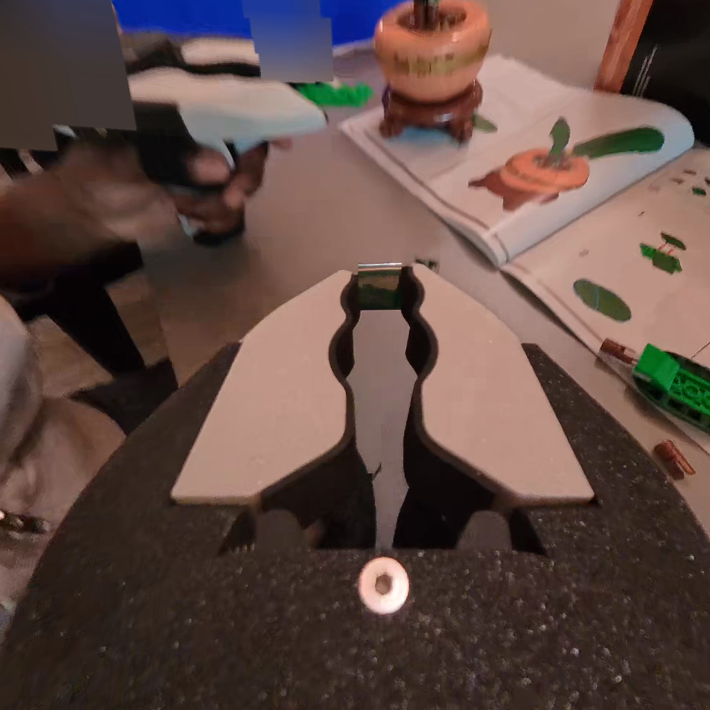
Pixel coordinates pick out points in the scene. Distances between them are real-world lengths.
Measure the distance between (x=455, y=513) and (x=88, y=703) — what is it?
5.2cm

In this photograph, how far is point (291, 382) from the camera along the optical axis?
0.086m

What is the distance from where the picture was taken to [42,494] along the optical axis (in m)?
0.224

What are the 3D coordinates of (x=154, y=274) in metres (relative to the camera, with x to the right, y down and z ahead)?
(-0.129, -0.054, 0.271)

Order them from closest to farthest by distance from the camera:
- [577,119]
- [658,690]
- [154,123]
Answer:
1. [658,690]
2. [154,123]
3. [577,119]

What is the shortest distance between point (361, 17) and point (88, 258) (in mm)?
339

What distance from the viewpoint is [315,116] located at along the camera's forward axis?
155 millimetres

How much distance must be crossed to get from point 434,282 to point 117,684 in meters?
0.098

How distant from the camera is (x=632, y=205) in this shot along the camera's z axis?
228 millimetres

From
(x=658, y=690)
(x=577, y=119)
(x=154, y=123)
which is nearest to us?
(x=658, y=690)

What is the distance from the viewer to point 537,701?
0.044 meters

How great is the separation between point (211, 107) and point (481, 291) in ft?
0.522

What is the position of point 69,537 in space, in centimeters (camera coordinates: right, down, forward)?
(-4.0, 2.5, 6.5)

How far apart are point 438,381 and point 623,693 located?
51 millimetres

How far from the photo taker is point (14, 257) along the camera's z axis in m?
0.265

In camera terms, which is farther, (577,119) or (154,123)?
(577,119)

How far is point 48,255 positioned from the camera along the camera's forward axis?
265 mm

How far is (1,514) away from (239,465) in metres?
0.184

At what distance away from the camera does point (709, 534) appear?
0.153 metres

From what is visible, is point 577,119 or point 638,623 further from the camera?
point 577,119

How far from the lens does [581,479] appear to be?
0.066 metres

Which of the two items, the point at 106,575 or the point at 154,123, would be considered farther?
the point at 154,123

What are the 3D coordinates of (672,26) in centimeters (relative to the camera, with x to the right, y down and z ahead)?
(20.9, -21.6, 22.5)
